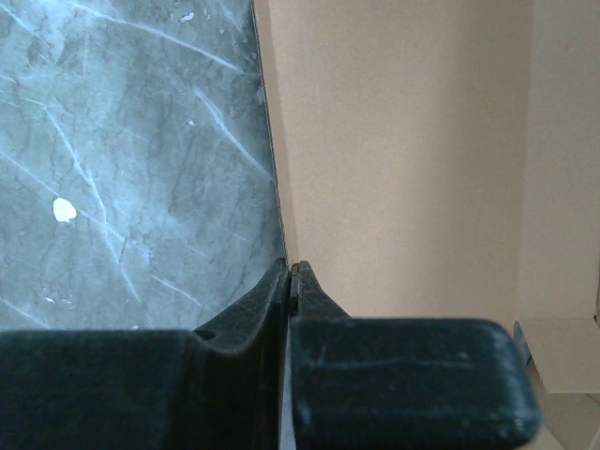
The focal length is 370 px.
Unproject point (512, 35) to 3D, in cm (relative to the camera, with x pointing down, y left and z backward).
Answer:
(-10.8, -11.8, -20.9)

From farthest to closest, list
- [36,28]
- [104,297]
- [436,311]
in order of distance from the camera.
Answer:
[436,311] → [104,297] → [36,28]

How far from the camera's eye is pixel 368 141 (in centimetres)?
20.1

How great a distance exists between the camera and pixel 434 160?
0.218 metres

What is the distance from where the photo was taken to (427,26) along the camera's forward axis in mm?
195

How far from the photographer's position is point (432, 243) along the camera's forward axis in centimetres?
23.3

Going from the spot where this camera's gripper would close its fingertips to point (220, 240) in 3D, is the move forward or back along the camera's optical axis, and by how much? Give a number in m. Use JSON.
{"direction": "forward", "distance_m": 0.043}

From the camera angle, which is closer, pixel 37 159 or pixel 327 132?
pixel 37 159

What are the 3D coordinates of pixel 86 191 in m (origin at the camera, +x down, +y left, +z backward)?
(-0.014, 0.100, -0.165)

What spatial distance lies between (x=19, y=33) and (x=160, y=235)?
9.8 centimetres

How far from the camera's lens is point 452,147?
219mm

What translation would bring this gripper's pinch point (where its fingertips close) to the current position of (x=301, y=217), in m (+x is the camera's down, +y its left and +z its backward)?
(-0.020, 0.000, -0.051)

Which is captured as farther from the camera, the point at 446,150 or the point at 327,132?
the point at 446,150

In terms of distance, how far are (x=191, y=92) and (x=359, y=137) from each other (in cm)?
8.8

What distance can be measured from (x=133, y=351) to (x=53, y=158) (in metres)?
0.162

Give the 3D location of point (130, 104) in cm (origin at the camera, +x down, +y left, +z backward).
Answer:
(-5.3, 7.9, -16.3)

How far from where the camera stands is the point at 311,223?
0.204m

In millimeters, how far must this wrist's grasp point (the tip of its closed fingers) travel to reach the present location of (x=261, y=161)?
66

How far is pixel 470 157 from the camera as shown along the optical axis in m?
0.224

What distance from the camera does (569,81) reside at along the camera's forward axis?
8.69 inches

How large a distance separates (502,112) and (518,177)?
45 mm

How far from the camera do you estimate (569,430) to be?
0.277 metres

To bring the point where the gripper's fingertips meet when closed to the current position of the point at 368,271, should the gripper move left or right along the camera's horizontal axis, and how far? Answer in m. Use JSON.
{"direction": "right", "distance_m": 0.040}

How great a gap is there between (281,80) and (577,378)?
27.7cm

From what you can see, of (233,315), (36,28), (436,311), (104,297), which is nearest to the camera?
(233,315)

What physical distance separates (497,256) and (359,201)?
11.7 cm

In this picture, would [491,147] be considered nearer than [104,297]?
No
